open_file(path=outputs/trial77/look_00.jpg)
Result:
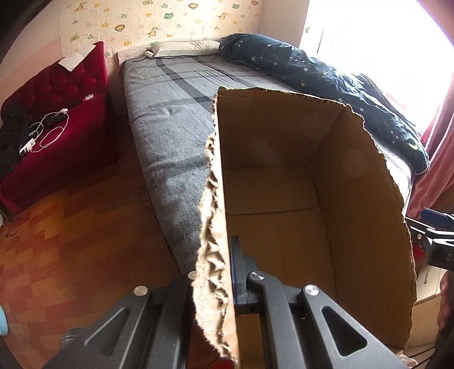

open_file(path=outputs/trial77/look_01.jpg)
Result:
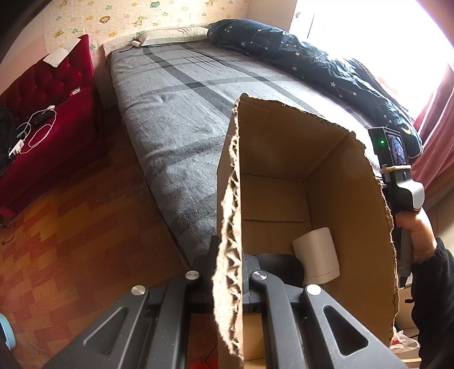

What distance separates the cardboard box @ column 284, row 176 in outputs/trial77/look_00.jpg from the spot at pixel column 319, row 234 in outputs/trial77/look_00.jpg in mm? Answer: 76 millimeters.
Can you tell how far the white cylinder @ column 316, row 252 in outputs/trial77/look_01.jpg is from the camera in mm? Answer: 137 millimeters.
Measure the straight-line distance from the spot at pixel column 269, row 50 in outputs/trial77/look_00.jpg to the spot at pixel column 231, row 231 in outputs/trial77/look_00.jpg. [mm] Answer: 1158 millimeters.
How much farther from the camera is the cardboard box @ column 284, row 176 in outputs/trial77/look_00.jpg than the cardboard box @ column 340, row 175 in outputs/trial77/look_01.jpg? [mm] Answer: 43 millimeters.
